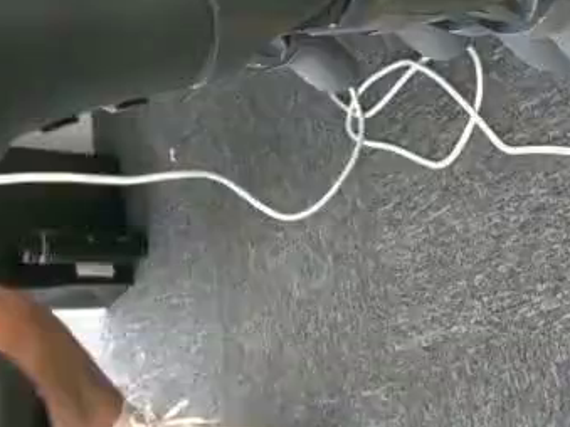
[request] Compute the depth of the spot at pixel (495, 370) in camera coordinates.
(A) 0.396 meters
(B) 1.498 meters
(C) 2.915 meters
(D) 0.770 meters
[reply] D
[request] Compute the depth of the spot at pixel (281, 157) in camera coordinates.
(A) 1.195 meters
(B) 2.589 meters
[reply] A
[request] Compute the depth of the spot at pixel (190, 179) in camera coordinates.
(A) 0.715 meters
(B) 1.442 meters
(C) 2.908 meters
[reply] B
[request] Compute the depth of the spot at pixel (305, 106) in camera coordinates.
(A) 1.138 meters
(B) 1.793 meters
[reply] A
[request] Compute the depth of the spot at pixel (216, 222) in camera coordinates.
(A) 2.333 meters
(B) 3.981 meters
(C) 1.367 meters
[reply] C
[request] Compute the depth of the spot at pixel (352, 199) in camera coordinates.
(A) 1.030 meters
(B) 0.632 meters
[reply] A
